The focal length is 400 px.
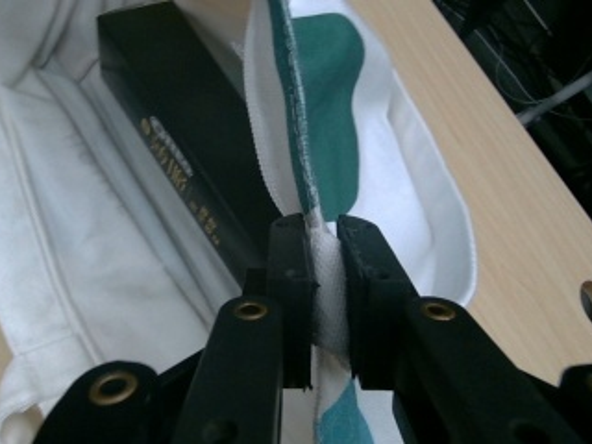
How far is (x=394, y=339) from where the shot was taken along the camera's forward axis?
0.08 meters

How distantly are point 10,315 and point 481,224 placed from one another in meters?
0.36

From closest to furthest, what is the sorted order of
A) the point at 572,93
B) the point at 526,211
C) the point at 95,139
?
the point at 95,139 < the point at 526,211 < the point at 572,93

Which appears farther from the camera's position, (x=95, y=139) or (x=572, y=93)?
(x=572, y=93)

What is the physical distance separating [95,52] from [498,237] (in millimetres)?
362

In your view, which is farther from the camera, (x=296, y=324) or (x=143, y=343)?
(x=143, y=343)

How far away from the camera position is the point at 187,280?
22.3 centimetres

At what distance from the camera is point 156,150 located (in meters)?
0.24

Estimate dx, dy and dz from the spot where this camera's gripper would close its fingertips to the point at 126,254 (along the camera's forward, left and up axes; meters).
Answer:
(0.099, 0.096, -0.011)

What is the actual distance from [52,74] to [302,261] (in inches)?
8.98

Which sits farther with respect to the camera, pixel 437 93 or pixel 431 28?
pixel 431 28

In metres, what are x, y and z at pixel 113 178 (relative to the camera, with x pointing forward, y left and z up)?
(0.226, 0.104, 0.025)

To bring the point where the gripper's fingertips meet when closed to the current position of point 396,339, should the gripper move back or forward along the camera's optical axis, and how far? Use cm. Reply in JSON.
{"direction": "back", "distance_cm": 3.5}

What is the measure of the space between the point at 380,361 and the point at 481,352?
0.078 ft

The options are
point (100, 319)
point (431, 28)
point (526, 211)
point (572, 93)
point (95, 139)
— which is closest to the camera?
point (100, 319)

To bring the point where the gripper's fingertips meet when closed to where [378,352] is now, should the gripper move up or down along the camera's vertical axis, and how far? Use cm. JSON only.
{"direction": "down", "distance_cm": 1.9}

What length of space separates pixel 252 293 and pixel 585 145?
220.7 centimetres

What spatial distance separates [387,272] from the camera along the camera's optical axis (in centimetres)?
7.9

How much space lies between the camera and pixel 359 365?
0.08m

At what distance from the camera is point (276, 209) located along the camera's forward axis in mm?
219

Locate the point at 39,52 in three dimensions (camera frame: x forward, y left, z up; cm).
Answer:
(22.6, 14.8, 9.8)

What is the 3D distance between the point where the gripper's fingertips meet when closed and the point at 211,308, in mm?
131

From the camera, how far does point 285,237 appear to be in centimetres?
9.5

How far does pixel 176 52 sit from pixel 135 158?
0.223 ft

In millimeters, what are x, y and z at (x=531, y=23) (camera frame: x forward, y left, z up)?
(2026, -1181, 997)

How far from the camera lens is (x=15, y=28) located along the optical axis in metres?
0.22

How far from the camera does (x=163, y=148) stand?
0.23 metres
